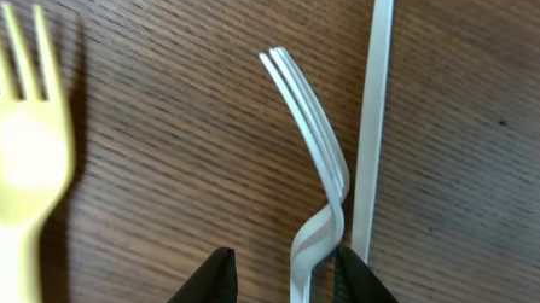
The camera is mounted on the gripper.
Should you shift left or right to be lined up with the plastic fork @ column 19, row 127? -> Left.
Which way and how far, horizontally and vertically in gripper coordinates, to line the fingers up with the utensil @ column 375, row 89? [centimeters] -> 2.5 centimeters to the right, 3.3 centimeters up.
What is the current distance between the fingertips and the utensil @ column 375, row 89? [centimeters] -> About 5.3 centimeters.
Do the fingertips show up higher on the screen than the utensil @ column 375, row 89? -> No.
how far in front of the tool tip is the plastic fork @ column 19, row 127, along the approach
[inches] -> About 0.7 inches.
